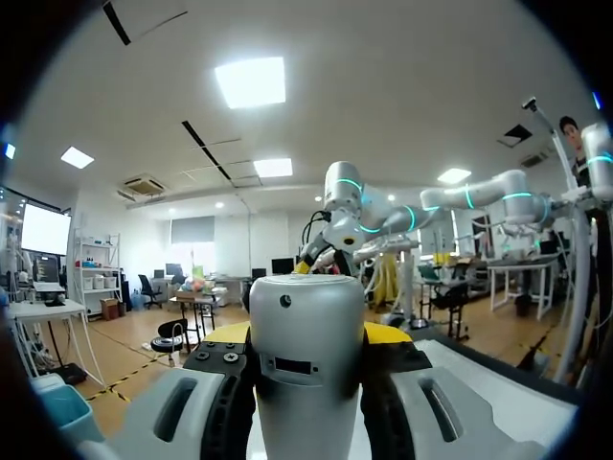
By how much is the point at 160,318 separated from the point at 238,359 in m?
4.386

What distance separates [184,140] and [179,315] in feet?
11.195

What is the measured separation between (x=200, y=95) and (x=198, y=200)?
3.033m

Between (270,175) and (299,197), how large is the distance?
115.8 cm

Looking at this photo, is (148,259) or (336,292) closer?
(336,292)

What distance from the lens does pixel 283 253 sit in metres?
4.700

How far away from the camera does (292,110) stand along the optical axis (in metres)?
1.878

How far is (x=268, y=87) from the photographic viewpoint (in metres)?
1.437

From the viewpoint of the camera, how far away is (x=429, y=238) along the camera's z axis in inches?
173.13

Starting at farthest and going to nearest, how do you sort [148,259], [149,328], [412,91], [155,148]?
[148,259] → [149,328] → [155,148] → [412,91]

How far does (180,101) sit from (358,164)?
2809 millimetres

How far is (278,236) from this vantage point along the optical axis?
4.755 meters

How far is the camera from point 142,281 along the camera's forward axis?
11.288ft

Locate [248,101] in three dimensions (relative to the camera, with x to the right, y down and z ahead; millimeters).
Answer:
(-605, -1313, 1568)

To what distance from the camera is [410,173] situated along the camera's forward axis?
11.574 ft

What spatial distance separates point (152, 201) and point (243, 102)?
364.4cm

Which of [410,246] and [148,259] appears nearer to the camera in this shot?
[410,246]

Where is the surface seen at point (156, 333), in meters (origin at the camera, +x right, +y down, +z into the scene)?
(-2.364, 1.480, 2.159)

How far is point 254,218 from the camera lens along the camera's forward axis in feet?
15.625

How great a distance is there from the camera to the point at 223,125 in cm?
192.9

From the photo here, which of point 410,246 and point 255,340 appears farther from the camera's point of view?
point 410,246

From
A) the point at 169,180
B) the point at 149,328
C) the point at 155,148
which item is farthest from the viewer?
the point at 169,180

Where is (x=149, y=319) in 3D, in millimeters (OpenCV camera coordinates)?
(-3089, 1579, 2723)
